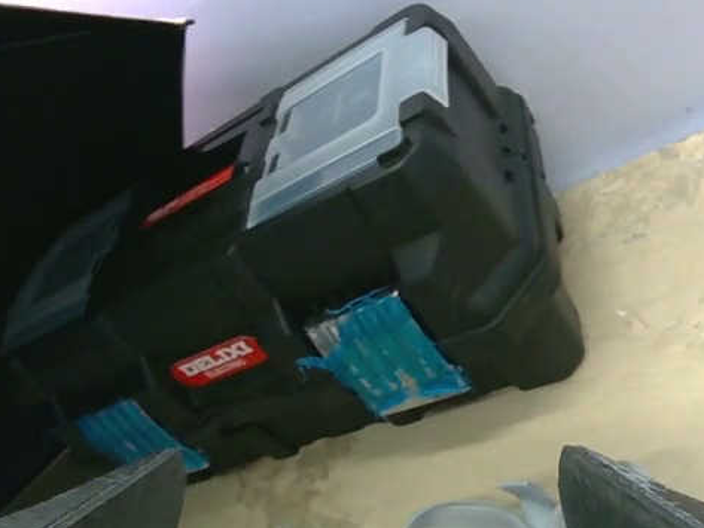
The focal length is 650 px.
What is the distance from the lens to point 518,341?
0.35 meters

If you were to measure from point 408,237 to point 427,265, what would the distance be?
0.02m

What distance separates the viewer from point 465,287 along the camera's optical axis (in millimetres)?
335

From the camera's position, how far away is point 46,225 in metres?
0.58

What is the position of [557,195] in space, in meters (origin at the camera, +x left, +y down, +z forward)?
(-0.171, -0.057, 0.533)

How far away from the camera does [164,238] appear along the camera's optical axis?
0.43 meters

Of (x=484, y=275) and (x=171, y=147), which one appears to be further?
(x=171, y=147)

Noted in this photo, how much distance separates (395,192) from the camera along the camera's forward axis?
317mm

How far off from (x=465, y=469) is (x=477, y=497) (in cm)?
2.3

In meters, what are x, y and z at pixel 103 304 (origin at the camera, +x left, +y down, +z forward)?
(0.161, 0.026, 0.424)

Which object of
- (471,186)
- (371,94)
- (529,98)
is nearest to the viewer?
(471,186)

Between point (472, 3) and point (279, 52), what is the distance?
0.14 meters

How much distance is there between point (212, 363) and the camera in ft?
1.40

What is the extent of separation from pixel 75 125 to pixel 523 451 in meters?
0.40

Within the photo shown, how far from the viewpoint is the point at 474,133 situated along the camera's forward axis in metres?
0.36

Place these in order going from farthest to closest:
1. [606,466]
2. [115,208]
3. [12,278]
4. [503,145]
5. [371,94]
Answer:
[12,278], [115,208], [503,145], [371,94], [606,466]

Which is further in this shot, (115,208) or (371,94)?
(115,208)

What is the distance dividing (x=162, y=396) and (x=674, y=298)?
34.5cm

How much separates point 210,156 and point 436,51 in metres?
0.19

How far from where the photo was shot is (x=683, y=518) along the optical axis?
0.09 metres

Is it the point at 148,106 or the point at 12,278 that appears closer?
the point at 148,106

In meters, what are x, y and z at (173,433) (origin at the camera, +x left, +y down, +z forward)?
(0.127, 0.121, 0.460)

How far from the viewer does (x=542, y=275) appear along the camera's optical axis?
34.8cm
